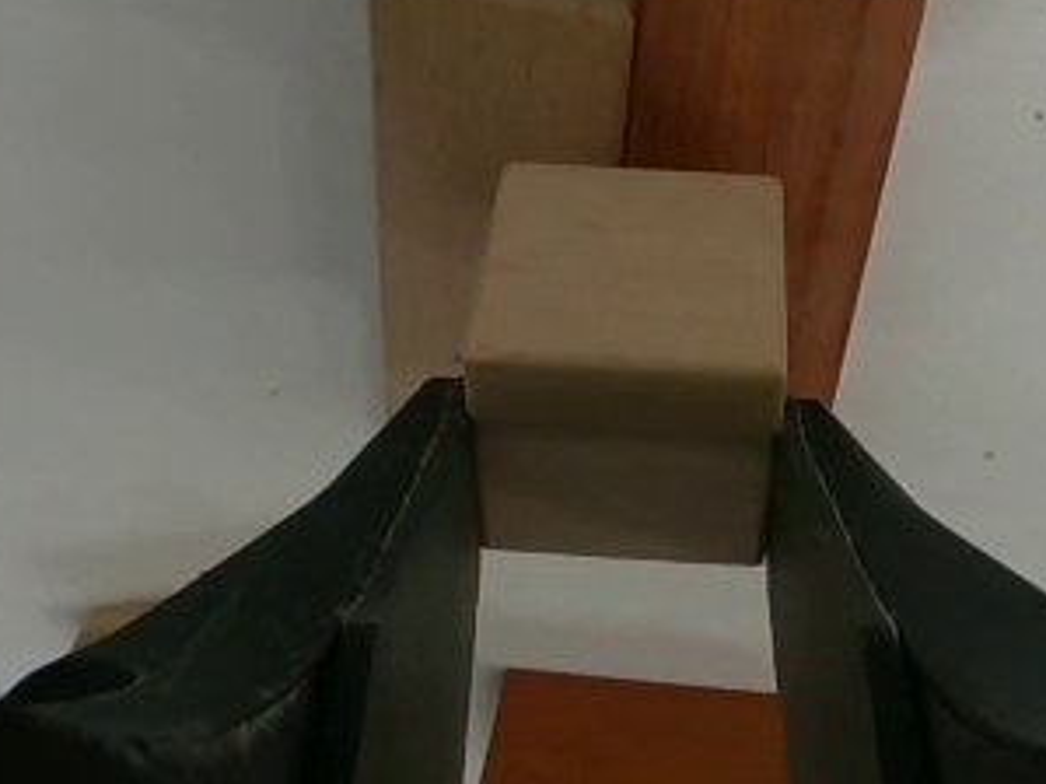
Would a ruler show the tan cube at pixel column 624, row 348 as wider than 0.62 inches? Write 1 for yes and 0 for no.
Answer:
1
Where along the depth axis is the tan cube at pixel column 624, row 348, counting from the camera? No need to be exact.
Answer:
5 inches
